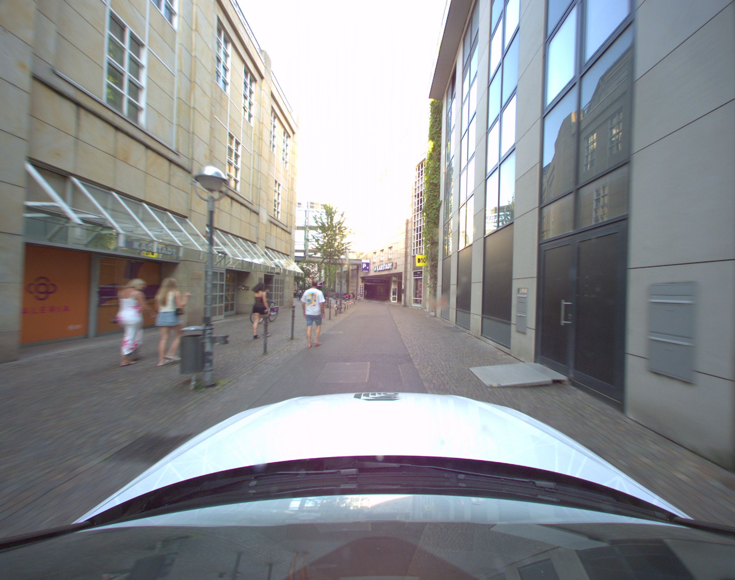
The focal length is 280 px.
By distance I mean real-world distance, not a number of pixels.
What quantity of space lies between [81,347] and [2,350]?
4.63 feet

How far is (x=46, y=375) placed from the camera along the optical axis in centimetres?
466

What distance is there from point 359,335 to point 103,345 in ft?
21.7

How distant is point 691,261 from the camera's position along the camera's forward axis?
104 inches

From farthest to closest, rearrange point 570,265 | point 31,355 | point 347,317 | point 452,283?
point 347,317, point 452,283, point 31,355, point 570,265

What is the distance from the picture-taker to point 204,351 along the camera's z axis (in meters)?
4.45

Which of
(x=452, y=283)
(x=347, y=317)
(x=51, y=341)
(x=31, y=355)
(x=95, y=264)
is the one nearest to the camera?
(x=31, y=355)

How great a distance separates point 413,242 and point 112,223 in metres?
21.1

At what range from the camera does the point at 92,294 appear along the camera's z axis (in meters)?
7.45

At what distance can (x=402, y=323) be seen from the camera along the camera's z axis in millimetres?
12515

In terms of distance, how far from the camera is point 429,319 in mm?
14016

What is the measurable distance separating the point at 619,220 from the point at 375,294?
44.3 m

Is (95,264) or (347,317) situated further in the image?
(347,317)

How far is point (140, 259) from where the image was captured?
8.50 metres

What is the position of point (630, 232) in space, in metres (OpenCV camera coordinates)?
(3.09, -0.66, 3.29)

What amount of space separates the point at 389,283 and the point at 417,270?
51.4 ft

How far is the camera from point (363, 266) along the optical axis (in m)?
34.9

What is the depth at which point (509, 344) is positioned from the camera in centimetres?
638

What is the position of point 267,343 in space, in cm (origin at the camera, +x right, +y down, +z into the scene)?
(-298, 154, 778)

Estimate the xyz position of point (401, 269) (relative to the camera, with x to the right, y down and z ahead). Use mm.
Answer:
(2801, -1782, 26461)

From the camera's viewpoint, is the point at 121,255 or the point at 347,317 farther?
the point at 347,317

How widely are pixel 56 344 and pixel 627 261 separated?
11.3m

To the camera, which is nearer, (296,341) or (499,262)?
(499,262)
